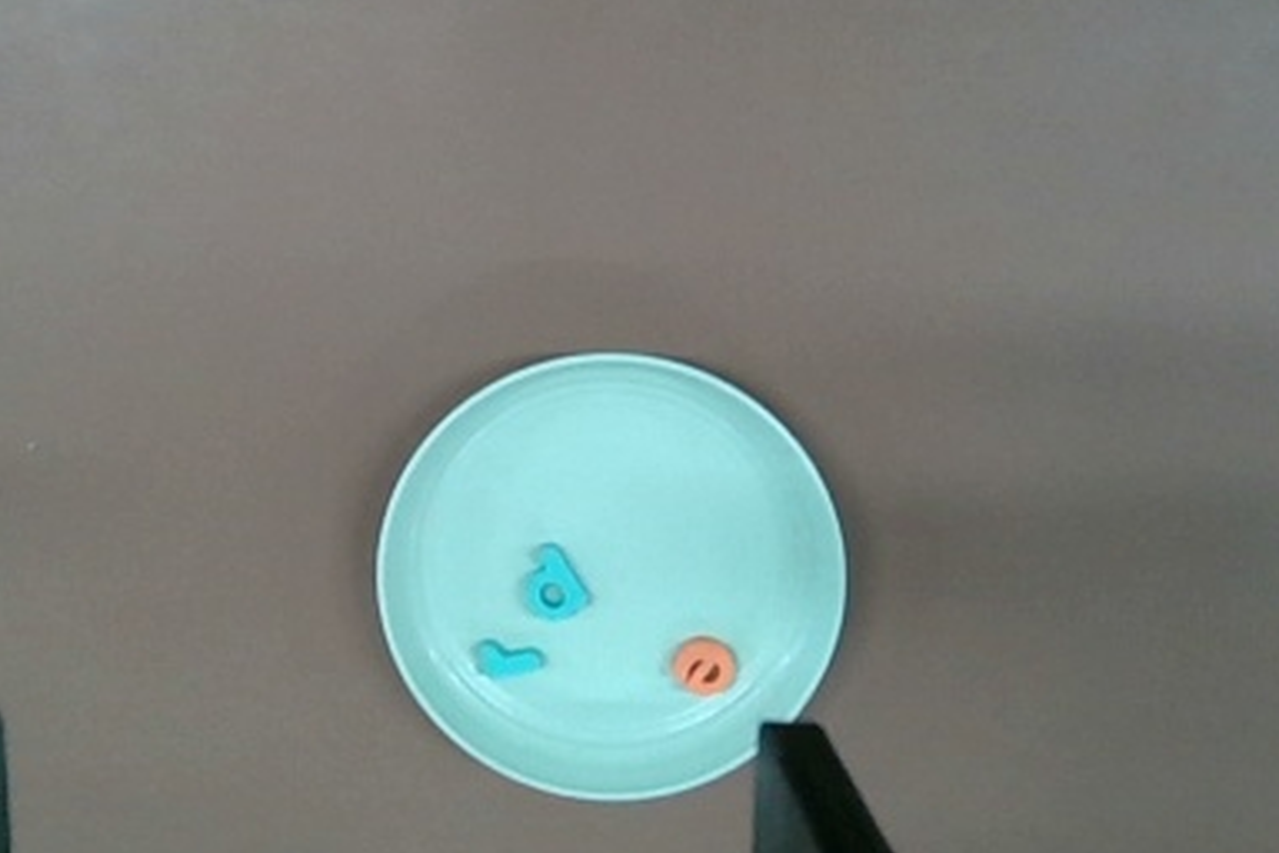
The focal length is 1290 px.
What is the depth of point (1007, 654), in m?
0.560
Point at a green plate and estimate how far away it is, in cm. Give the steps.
Location: (681, 508)
Endpoints: (378, 576), (844, 576)
Span in pixels = 844 - 378 = 466 px
Physical span: about 19.8 cm
Distance from the camera = focal length * physical span / span in pixels = 1290 * 19.8 / 466 = 54.8 cm
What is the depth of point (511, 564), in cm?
57.2
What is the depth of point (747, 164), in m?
0.544
